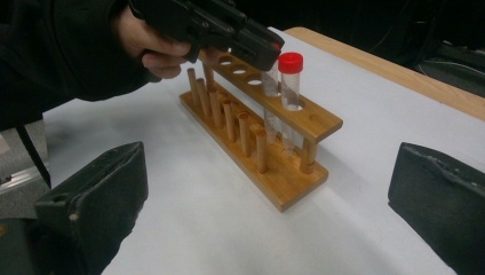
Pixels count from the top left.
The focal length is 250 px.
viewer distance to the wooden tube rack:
26.5 cm
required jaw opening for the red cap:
2.0 cm
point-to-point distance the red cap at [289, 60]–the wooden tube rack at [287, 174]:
12.0 cm
